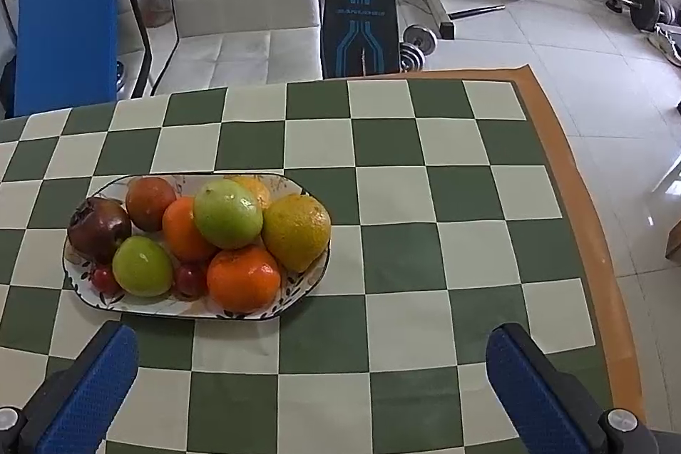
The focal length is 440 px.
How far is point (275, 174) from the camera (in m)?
0.47
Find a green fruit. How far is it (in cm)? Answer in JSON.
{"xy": [228, 217], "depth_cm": 33.5}
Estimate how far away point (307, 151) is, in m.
0.48
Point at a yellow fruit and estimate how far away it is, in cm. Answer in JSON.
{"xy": [296, 224], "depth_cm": 35.6}
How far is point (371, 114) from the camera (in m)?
0.51
